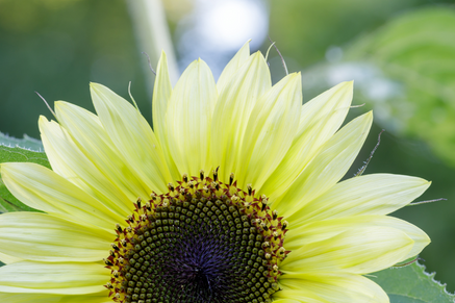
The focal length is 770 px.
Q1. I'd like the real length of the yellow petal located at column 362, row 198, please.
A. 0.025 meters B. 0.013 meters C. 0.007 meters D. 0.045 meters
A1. D.

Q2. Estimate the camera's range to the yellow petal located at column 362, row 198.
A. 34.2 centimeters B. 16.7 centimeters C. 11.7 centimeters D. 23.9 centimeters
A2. D.

